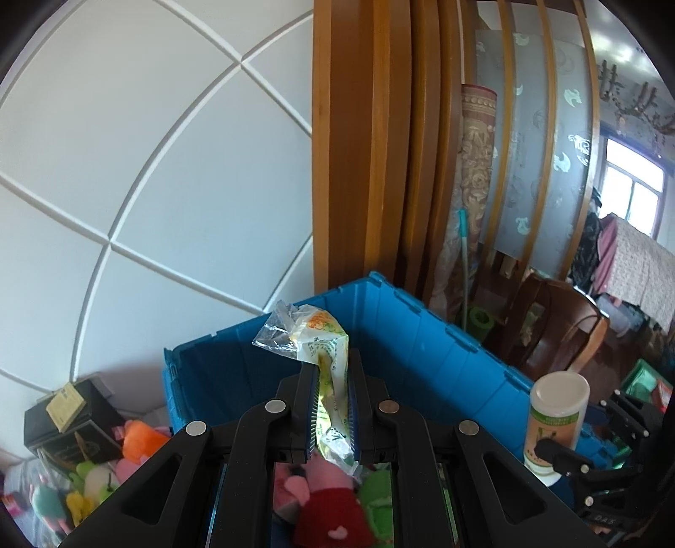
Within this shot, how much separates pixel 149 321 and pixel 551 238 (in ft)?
5.004

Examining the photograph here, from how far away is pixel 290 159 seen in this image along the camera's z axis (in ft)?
1.745

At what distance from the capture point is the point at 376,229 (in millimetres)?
604

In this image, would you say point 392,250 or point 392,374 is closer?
point 392,374

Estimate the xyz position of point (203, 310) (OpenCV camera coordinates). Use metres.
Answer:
(-0.300, 0.052, 0.552)

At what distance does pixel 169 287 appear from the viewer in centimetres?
47.2

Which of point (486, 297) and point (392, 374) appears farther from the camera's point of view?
point (486, 297)

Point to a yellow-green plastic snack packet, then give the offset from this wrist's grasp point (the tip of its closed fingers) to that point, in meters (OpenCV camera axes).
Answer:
(327,358), offset (-0.002, -0.006, -0.029)

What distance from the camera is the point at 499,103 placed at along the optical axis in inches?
30.33

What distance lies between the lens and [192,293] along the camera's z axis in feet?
1.689

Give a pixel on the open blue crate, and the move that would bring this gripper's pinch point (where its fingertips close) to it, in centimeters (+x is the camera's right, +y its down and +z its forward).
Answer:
(426, 350), offset (16.2, 7.3, 29.1)

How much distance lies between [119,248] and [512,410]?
28.42 inches

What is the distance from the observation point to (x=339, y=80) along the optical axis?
38.4 cm

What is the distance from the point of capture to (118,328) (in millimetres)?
412

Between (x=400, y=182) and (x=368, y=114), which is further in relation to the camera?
(x=400, y=182)

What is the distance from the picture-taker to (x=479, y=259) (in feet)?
3.974

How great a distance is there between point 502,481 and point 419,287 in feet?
2.992

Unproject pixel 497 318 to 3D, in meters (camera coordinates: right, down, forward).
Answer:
(0.852, 0.155, 1.154)

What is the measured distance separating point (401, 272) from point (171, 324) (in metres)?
0.645

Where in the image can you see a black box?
(72,426)
